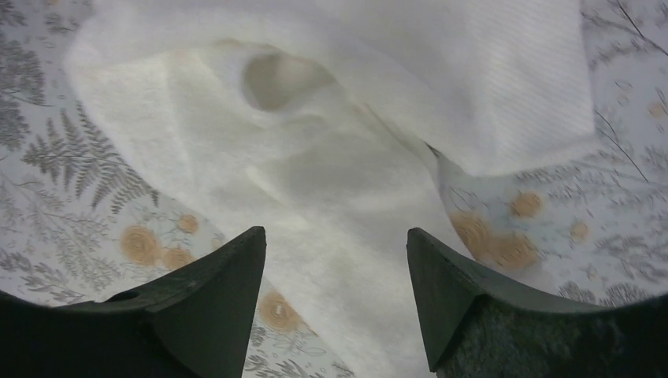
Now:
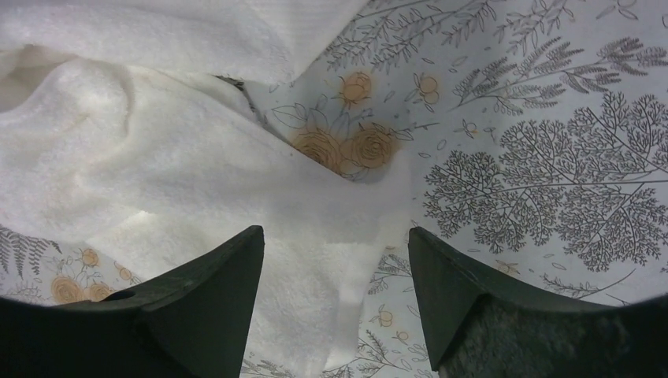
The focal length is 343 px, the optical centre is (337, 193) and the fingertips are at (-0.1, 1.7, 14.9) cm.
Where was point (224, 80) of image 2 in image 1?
[429, 148]
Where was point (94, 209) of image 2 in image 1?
[249, 198]
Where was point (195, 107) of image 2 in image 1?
[399, 159]
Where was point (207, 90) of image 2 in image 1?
[410, 147]
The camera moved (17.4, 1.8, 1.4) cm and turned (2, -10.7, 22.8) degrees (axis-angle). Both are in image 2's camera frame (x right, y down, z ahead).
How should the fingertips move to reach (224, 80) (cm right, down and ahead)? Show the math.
Same point in image 1: (429, 148)
Lens distortion: small
Without the rotation = (429, 148) rotated by (-2, 10.7, -22.8) degrees = (475, 110)
Parallax in x = 475 − 224 = 251 px
Pixels from centre = 475 − 337 = 138 px
Depth = (focal length × move right − pixels from centre × move ahead) / parallax = (343 × 17.4 − 138 × 1.4) / 251 = (5968.2 − 193.2) / 251 = 5775 / 251 = 23.0 cm
Right of the camera = (x − centre x) × depth / focal length = (224 − 337) × 23.0 / 343 = -7.6 cm
Down from the camera = (y − centre y) × depth / focal length = (80 − 193) × 23.0 / 343 = -7.6 cm
Offset = (right, down, depth) − fingertips = (-7.6, -7.6, 23.0) − (-0.1, 1.7, 14.9) = (-7.5, -9.3, 8.1) cm
If I closed now, would that point be between the fingertips? no
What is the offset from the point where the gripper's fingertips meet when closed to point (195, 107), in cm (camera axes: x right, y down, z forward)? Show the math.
Same point in image 1: (399, 159)
Lens distortion: small
Without the rotation = (399, 159) rotated by (-2, 10.7, -22.8) degrees = (449, 134)
Parallax in x = 449 − 195 = 254 px
Pixels from centre = 449 − 337 = 112 px
Depth = (focal length × move right − pixels from centre × move ahead) / parallax = (343 × 17.4 − 112 × 1.4) / 254 = (5968.2 − 156.8) / 254 = 5811.4 / 254 = 22.9 cm
Right of the camera = (x − centre x) × depth / focal length = (195 − 337) × 22.9 / 343 = -9.5 cm
Down from the camera = (y − centre y) × depth / focal length = (107 − 193) × 22.9 / 343 = -5.7 cm
Offset = (right, down, depth) − fingertips = (-9.5, -5.7, 22.9) − (-0.1, 1.7, 14.9) = (-9.4, -7.4, 8.0) cm
If I closed now, would that point be between the fingertips? no
